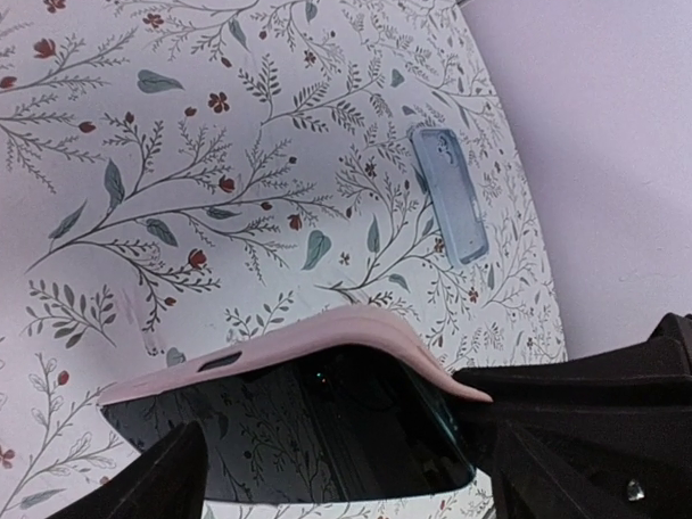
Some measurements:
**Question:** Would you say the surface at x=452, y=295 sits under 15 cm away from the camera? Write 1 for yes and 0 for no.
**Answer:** 0

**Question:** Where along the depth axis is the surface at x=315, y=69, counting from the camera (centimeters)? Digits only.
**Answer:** 30.7

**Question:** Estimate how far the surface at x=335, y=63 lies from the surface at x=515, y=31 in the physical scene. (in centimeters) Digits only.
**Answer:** 43.1

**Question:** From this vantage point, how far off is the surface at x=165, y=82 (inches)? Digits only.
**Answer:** 8.6

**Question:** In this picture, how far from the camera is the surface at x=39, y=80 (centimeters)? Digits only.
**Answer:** 16.1

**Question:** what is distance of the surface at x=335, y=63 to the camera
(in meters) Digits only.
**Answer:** 0.323

